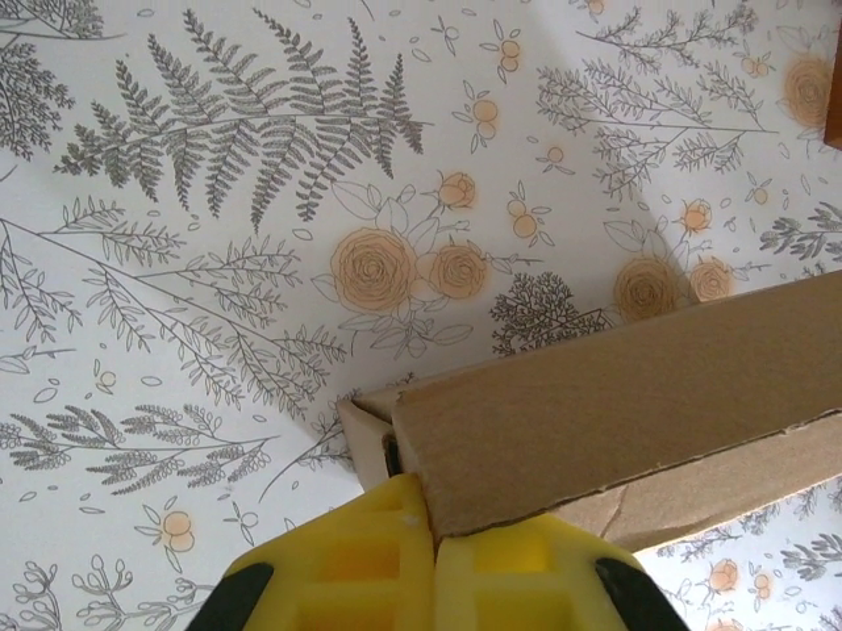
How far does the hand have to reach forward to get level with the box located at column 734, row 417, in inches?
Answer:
approximately 0.6 in
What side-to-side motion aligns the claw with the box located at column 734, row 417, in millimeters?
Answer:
right: 61 mm
